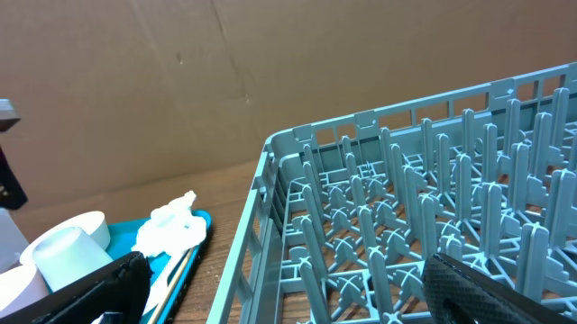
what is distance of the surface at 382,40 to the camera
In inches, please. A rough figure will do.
20 in
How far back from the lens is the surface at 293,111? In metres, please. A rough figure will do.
0.59 m
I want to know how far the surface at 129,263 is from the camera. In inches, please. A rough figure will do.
3 in
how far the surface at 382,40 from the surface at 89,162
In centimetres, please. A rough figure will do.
69 cm
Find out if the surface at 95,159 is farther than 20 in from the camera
Yes
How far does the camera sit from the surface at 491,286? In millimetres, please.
68 mm
